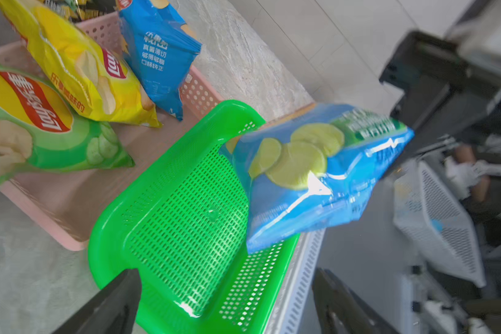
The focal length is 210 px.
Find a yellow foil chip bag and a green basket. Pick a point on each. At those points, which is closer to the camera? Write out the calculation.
Yellow foil chip bag: at (93, 79), depth: about 24.1 cm
Green basket: at (171, 228), depth: about 35.7 cm
Compare the depths: 24.1 < 35.7
Closer to the camera: yellow foil chip bag
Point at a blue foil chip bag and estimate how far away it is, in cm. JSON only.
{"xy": [310, 164], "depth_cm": 13.4}
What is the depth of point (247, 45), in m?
0.653
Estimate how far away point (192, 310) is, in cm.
33.1
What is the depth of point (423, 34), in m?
0.175
